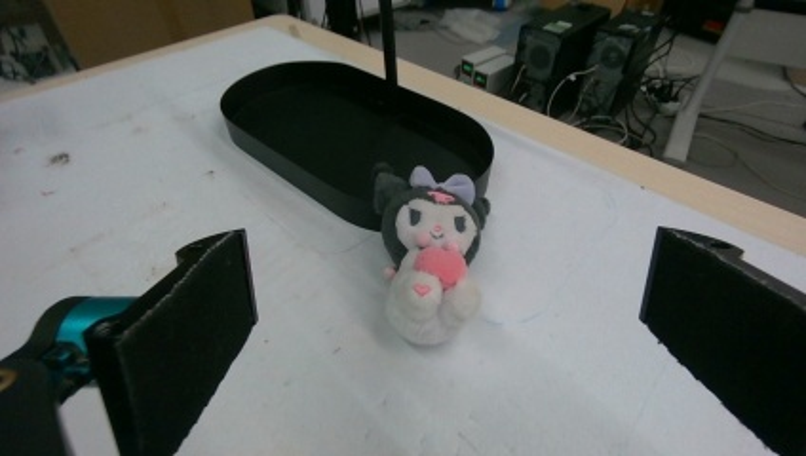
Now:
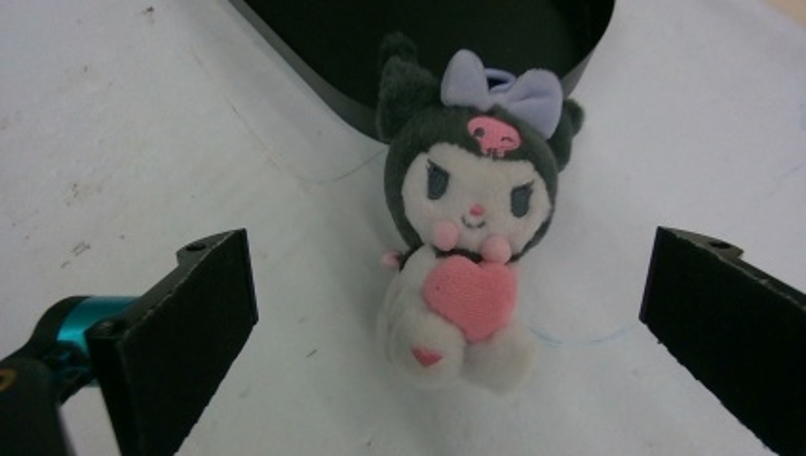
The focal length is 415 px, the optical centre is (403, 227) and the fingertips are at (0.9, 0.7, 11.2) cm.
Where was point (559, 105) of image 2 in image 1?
[473, 188]
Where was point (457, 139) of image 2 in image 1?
[422, 196]
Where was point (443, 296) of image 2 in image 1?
[426, 262]
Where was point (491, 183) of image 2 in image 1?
[443, 214]
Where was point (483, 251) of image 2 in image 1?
[444, 246]
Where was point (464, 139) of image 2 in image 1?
[426, 196]
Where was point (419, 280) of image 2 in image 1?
[411, 261]
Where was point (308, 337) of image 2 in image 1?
[333, 340]
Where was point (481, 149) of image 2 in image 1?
[436, 201]
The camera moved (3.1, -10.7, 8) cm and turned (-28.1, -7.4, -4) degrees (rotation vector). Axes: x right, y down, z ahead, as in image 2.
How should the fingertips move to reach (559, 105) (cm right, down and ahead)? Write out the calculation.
Same point in image 1: (473, 188)
Lens distortion: small
Without the rotation = (473, 188) rotated by (28.1, 7.4, 4) degrees = (562, -45)
Shift in y = -45 − 105 = -150 px
Pixels from centre = -45 − 227 = -272 px
Depth = (focal length × move down − pixels from centre × move ahead) / shift = (415 × (-10.7) − (-272) × 8) / (-150) = (-4440.5 − (-2176)) / (-150) = -2264.5 / (-150) = 15.1 cm
Right of the camera = (x − centre x) × depth / focal length = (559 − 403) × 15.1 / 415 = 5.7 cm
Down from the camera = (y − centre y) × depth / focal length = (105 − 227) × 15.1 / 415 = -4.4 cm
Offset = (right, down, depth) − fingertips = (5.7, -4.4, 15.1) − (0.9, 0.7, 11.2) = (4.8, -5.1, 3.9) cm
Between the fingers? no
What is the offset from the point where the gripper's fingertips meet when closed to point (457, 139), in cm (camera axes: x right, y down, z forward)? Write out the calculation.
Same point in image 1: (422, 196)
Lens distortion: small
Without the rotation = (422, 196) rotated by (28.1, 7.4, 4) degrees = (497, -35)
Shift in y = -35 − 139 = -174 px
Pixels from centre = -35 − 227 = -262 px
Depth = (focal length × move down − pixels from centre × move ahead) / shift = (415 × (-10.7) − (-262) × 8) / (-174) = (-4440.5 − (-2096)) / (-174) = -2344.5 / (-174) = 13.5 cm
Right of the camera = (x − centre x) × depth / focal length = (457 − 403) × 13.5 / 415 = 1.8 cm
Down from the camera = (y − centre y) × depth / focal length = (139 − 227) × 13.5 / 415 = -2.9 cm
Offset = (right, down, depth) − fingertips = (1.8, -2.9, 13.5) − (0.9, 0.7, 11.2) = (0.9, -3.6, 2.3) cm
Between the fingers? no
